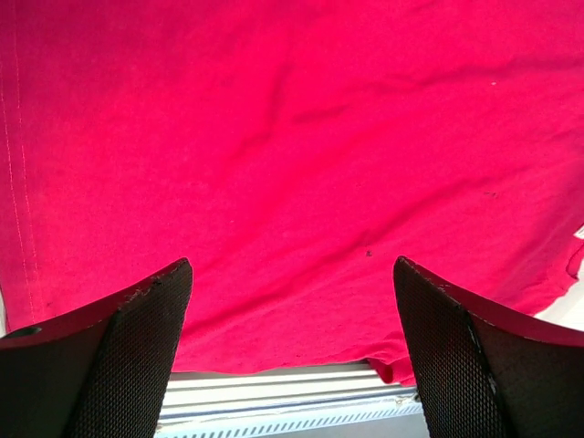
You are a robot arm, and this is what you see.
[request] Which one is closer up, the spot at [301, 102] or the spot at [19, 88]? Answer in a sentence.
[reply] Of the spot at [19, 88] and the spot at [301, 102], the one nearer the lens is the spot at [19, 88].
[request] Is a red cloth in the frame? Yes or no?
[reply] yes
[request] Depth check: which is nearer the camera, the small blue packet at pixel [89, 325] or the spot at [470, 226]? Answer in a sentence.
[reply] I don't see the small blue packet anywhere in the frame.
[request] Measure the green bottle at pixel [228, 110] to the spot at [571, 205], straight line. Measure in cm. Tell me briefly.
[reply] I can't spot any green bottle.
